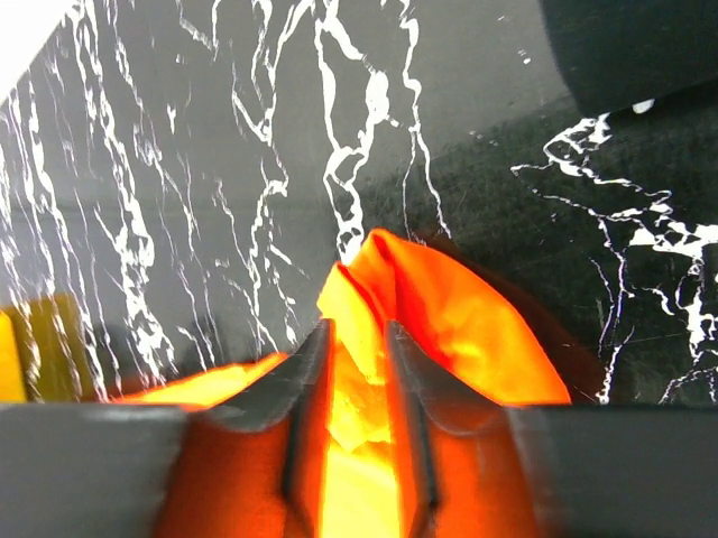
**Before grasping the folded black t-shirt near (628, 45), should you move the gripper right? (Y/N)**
Y

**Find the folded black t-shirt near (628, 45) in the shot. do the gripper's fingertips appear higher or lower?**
The gripper's fingertips are lower in the shot.

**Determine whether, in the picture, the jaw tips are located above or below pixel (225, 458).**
The jaw tips appear above pixel (225, 458) in the picture.

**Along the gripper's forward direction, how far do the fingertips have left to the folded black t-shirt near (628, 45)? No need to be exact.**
Looks like 0.04 m.

